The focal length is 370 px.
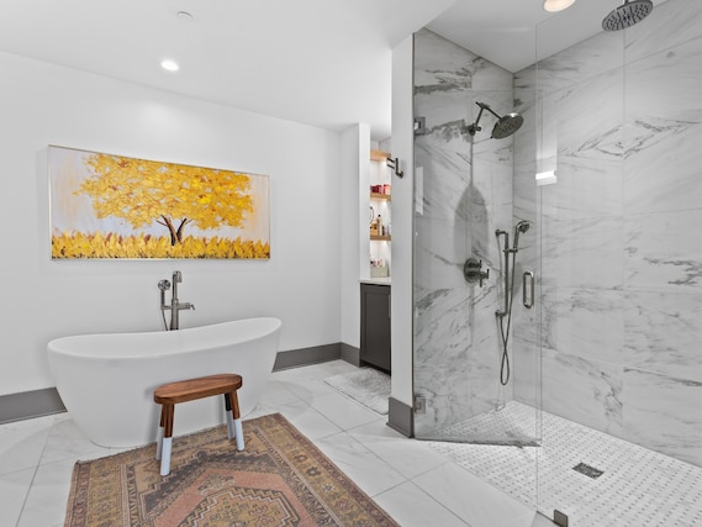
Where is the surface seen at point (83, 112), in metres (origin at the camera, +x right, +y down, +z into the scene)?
(-2.05, -1.15, 2.86)

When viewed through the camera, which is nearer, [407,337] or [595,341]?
[595,341]

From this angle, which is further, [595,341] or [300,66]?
[300,66]

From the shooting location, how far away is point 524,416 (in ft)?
7.12

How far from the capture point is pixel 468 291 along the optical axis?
2.47 meters

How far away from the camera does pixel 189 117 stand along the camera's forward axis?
3.30 m

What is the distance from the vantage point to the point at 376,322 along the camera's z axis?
3.68m

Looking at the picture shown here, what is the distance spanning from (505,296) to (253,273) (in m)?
2.37

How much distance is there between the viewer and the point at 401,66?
2485 mm

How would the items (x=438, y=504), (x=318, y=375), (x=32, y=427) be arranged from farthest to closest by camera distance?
(x=318, y=375), (x=32, y=427), (x=438, y=504)

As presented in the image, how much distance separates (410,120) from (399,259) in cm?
92

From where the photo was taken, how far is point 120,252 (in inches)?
118

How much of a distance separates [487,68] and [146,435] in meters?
3.27

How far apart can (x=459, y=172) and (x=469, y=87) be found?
0.59 m

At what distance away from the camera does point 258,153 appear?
12.1ft

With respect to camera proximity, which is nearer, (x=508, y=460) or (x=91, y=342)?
(x=508, y=460)

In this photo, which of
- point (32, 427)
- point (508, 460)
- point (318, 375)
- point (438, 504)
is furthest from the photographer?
point (318, 375)

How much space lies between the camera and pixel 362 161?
3925mm

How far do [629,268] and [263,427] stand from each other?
232 cm

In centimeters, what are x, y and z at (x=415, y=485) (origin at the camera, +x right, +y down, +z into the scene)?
(33, 113, 189)

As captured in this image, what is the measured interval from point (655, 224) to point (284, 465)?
2.19m

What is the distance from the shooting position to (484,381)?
2.44 metres

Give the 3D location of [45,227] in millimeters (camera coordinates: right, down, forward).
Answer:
(-2241, -262, 2741)
